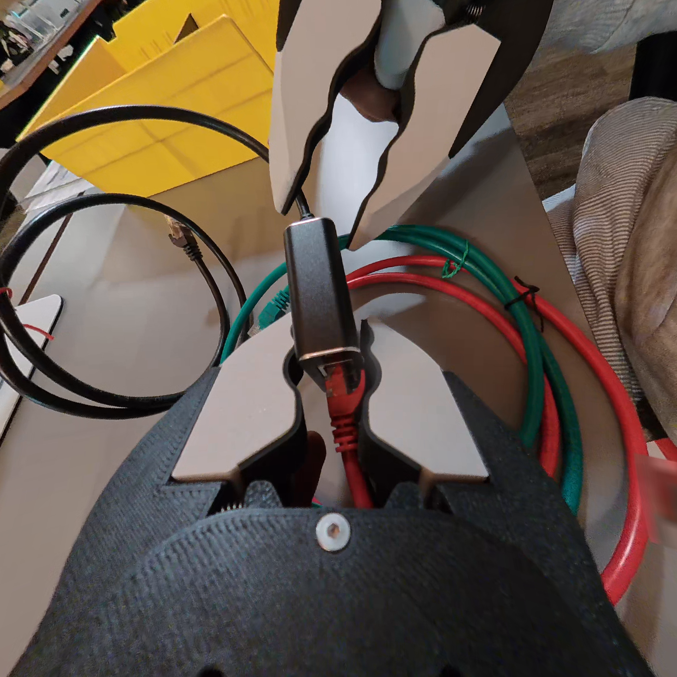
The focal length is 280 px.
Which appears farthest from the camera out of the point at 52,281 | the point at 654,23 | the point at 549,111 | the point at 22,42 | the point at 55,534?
the point at 22,42

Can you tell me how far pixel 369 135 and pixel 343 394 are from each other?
0.257 m

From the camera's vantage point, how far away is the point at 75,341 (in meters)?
0.299

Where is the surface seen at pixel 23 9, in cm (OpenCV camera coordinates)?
(-181.8, -189.9, 163.9)

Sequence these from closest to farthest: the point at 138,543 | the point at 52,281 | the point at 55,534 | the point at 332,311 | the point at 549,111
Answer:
the point at 138,543 → the point at 332,311 → the point at 55,534 → the point at 52,281 → the point at 549,111

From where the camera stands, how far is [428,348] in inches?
6.31

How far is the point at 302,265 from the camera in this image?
10.5 cm

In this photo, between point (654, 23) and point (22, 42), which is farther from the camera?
point (22, 42)

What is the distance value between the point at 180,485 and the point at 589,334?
17.3 centimetres

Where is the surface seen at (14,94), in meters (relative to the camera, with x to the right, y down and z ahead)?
(-1.626, -1.227, 1.428)

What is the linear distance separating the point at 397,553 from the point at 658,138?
0.323 metres

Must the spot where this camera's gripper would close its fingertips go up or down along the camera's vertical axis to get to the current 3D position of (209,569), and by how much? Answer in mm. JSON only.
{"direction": "down", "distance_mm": 46}

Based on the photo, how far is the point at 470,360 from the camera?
0.492 feet

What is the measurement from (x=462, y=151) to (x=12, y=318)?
269 mm

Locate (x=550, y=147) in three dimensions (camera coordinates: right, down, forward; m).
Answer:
(0.762, -0.688, 1.022)

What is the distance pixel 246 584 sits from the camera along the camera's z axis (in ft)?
0.144

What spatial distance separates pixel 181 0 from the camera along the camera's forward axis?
1.099 ft

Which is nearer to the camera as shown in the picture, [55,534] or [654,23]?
[654,23]

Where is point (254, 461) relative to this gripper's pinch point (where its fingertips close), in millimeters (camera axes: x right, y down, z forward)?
(-18, 38, -79)

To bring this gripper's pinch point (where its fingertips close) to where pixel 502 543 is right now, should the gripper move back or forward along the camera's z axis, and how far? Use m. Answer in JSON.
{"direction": "back", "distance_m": 0.096}

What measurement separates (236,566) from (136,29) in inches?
23.05

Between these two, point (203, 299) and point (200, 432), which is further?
point (203, 299)

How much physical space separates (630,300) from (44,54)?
2.620 m

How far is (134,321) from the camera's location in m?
0.275

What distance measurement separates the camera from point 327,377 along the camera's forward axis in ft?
0.321

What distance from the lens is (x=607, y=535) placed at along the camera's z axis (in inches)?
4.22

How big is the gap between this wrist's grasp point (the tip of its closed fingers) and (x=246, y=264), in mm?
140
